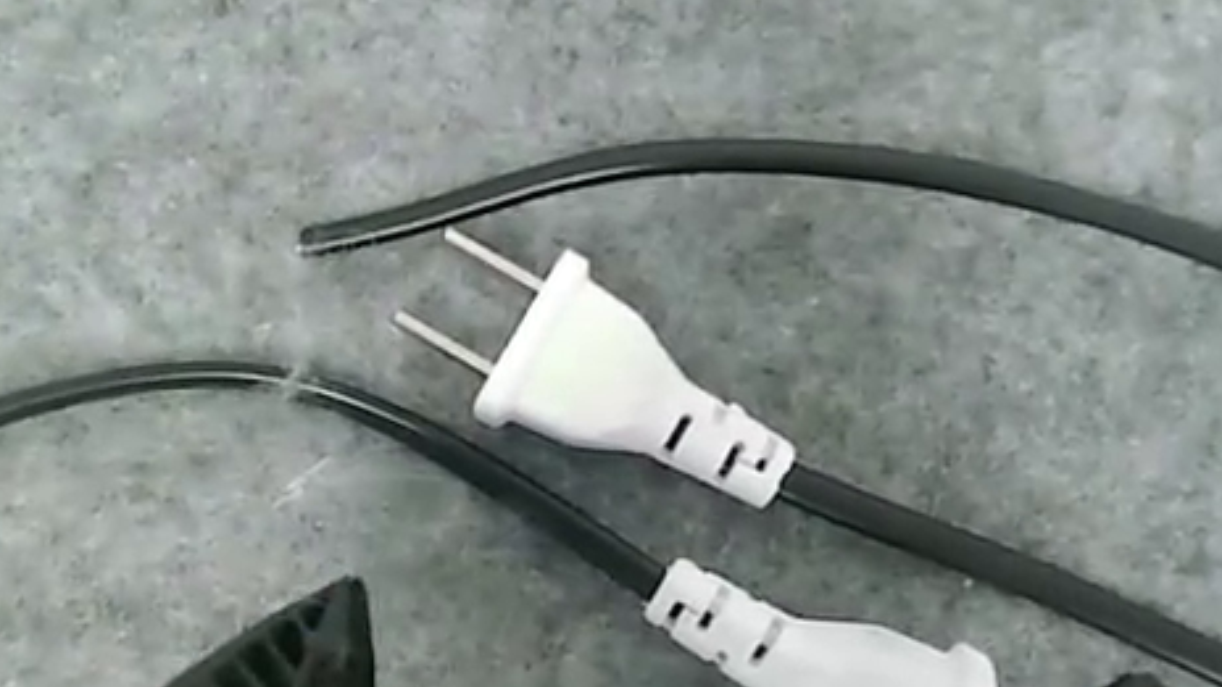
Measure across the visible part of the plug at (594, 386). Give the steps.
Actual size ~ 1.9 cm
Opposite edges: (577, 446), (621, 300)
Apparent size = sqrt((621 - 577)**2 + (446 - 300)**2) = 152 px
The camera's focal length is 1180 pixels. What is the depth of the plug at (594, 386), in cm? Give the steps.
Distance from the camera = focal length * actual size / apparent size = 1180 * 1.9 / 152 = 14.8 cm
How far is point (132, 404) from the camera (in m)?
0.159
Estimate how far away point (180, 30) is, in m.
0.168
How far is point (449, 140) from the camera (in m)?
0.166
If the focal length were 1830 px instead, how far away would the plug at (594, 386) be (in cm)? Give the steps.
Distance from the camera = focal length * actual size / apparent size = 1830 * 1.9 / 152 = 22.9 cm
